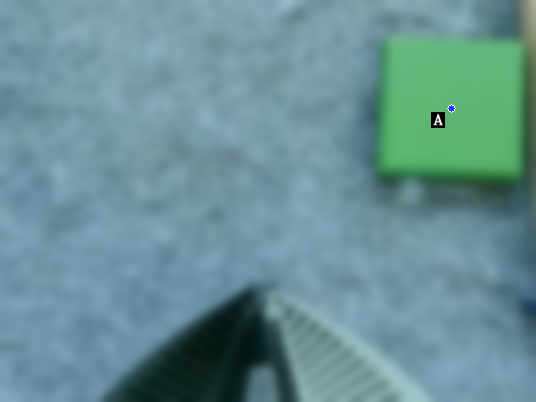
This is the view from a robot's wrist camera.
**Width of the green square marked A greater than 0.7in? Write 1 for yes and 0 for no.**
1

